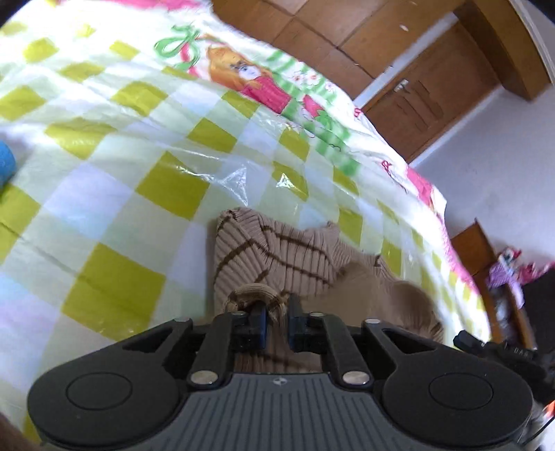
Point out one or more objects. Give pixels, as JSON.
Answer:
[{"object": "blue cloth", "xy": [5, 163]}]

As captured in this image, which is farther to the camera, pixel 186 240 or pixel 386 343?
pixel 186 240

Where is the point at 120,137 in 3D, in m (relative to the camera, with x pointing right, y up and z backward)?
(-0.148, 0.097, -0.193)

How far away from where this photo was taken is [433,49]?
1.715 metres

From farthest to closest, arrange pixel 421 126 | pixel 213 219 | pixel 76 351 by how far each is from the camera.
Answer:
pixel 421 126
pixel 213 219
pixel 76 351

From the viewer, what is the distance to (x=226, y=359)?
0.226 feet

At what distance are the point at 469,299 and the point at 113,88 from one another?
0.955 meters

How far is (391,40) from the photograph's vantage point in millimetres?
1435

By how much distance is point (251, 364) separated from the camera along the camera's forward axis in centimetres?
12.7

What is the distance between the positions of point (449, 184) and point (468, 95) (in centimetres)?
115.2

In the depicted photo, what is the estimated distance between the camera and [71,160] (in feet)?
0.498

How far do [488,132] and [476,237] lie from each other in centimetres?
161.1

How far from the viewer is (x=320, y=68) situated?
1.709 m

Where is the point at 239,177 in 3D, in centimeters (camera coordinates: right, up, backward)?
(-4.3, 6.8, -26.7)

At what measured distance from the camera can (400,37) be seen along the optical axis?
139.8cm

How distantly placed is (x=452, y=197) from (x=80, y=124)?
270.5cm

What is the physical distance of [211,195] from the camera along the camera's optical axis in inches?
9.16

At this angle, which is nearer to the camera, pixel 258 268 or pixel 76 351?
pixel 76 351
